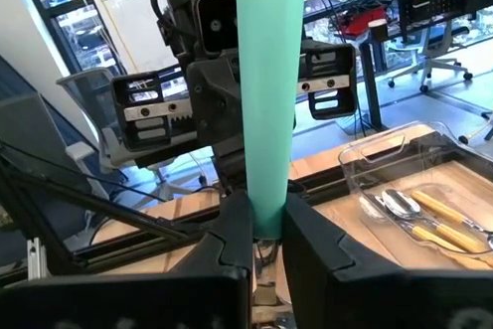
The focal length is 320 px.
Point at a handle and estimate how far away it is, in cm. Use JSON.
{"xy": [440, 209], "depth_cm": 45.5}
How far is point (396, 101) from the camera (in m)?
2.977
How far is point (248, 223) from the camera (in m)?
0.080
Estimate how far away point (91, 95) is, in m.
2.062
